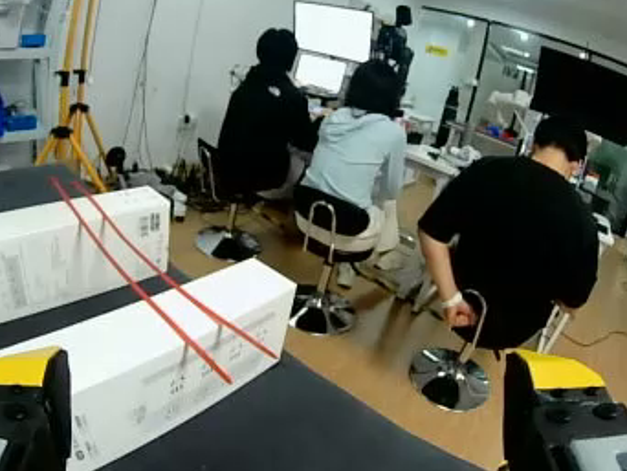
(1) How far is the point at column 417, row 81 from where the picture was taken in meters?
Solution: 5.73
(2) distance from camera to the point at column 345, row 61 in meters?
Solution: 2.34
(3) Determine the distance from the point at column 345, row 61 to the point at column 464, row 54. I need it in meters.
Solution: 3.87
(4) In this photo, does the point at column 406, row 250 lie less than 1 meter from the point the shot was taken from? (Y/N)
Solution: N.
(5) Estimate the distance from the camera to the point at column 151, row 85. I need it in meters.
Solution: 2.52
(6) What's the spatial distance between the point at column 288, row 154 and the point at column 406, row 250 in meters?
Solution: 1.04
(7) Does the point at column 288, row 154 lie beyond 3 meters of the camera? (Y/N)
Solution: N.
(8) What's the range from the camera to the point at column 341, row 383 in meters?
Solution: 1.44
